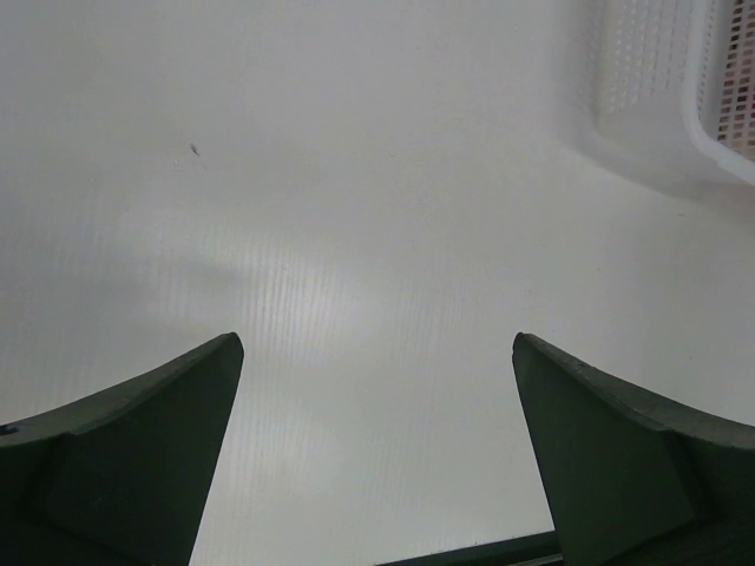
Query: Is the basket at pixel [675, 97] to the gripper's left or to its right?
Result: right
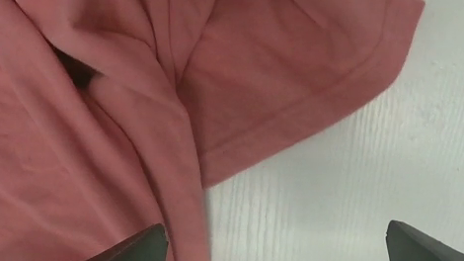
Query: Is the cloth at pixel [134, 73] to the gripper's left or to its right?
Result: left
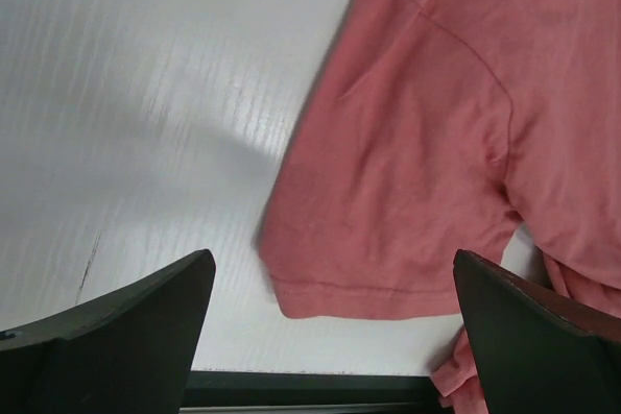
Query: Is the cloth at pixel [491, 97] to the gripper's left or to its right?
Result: right
